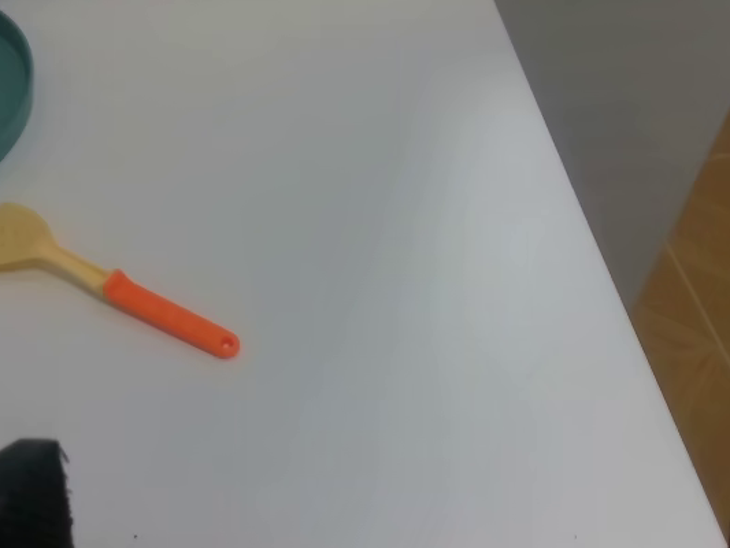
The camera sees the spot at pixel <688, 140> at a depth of 993 millimetres.
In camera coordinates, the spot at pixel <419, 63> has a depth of 610 millimetres.
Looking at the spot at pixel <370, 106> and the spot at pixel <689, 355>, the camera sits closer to the spot at pixel <370, 106>.
